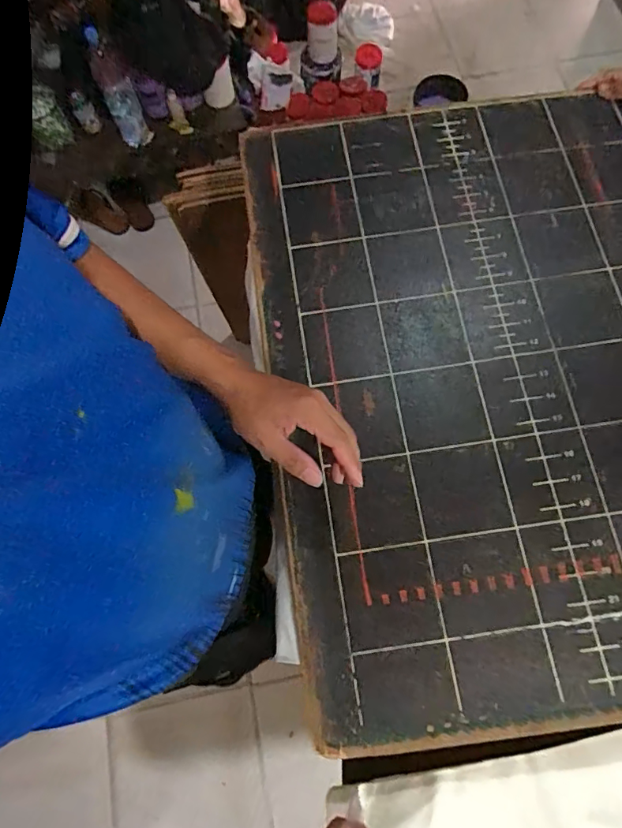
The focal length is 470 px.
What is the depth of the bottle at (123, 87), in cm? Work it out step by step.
Edge pixels: (87, 26), (143, 146)
Physical span ≈ 40.8 cm
Span in pixels = √((143 - 87)² + (146 - 26)²) = 132 px
Distance = focal length · physical span / span in pixels = 470 · 40.8 / 132 = 145.3 cm
